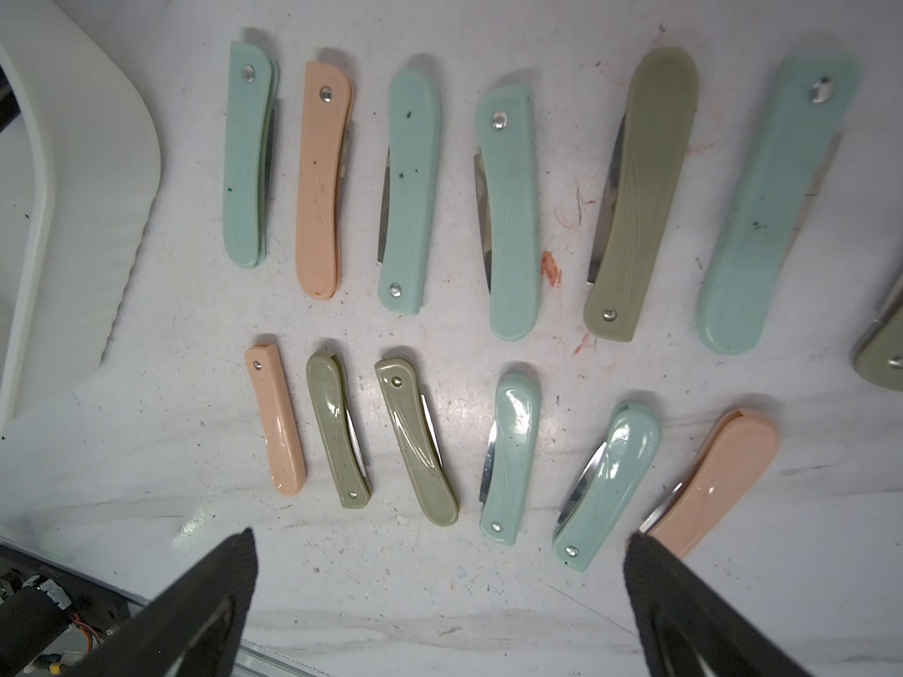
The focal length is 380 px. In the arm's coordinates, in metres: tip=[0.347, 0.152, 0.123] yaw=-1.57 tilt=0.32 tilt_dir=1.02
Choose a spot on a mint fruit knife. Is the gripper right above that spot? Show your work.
Mint fruit knife: pixel (619, 463)
Spot straight below the gripper: (496, 389)
Error right in the picture ≈ 0.060 m
Error up in the picture ≈ -0.029 m
Picture right, in the arm's axes = (cos(yaw), sin(yaw)) = (cos(-1.57), sin(-1.57)) = (0.001, -1.000)
Picture up, in the arm's axes = (-sin(yaw), cos(yaw)) = (1.000, 0.001)
Move = error right * picture right + error up * picture up = 0.060 * (0.001, -1.000) + (-0.029) * (1.000, 0.001) = (-0.029, -0.060) m
Goal = tip + move = (0.347, 0.152) + (-0.029, -0.060) = (0.318, 0.092) m
Length of the move = sqrt((-0.029)^2 + (-0.060)^2) = 0.067 m
Lined up (within 0.02 m)? 0.067 >= 0.02, so no
